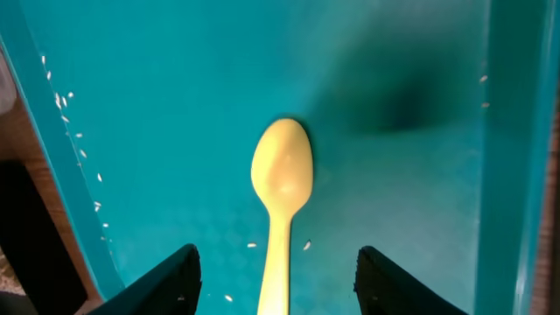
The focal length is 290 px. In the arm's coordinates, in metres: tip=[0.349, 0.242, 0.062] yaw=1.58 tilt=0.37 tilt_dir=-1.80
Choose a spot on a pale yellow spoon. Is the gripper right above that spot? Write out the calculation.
Pale yellow spoon: pixel (283, 161)
Going straight down, the gripper lands at: (321, 183)
Offset right in the image ≈ -0.019 m
Offset up in the image ≈ 0.014 m
Image right, in the arm's axes = (cos(yaw), sin(yaw)) = (cos(1.58), sin(1.58)) = (-0.009, 1.000)
Image up, in the arm's axes = (-sin(yaw), cos(yaw)) = (-1.000, -0.009)
Move = offset right × image right + offset up × image up = -0.019 × (-0.009, 1.000) + 0.014 × (-1.000, -0.009) = (-0.014, -0.019) m
Target = tip + move = (0.349, 0.242) + (-0.014, -0.019) = (0.335, 0.223) m
Length of the move = √((-0.014)² + (-0.019)²) = 0.024 m
Lined up (within 0.02 m)? 0.024 ≥ 0.02, so no
